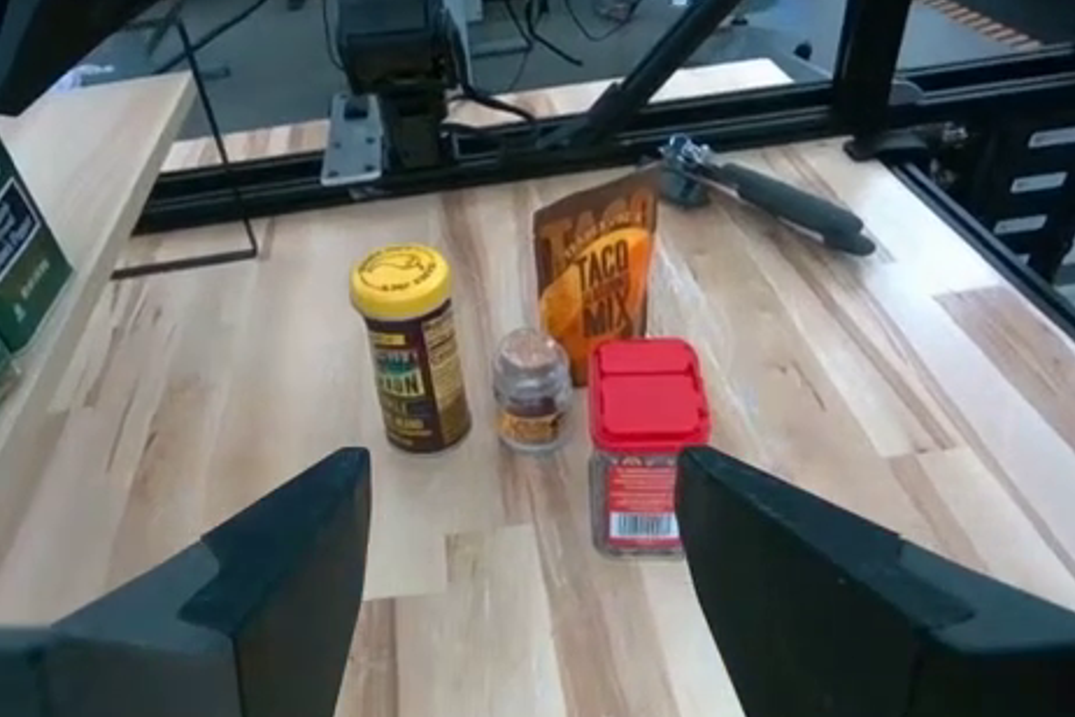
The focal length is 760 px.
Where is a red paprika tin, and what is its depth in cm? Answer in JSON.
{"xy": [650, 403], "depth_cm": 31.3}
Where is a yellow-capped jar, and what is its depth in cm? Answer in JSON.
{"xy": [401, 278], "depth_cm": 35.5}
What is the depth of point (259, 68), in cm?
324.3
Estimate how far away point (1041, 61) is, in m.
0.636
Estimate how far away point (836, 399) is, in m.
0.410
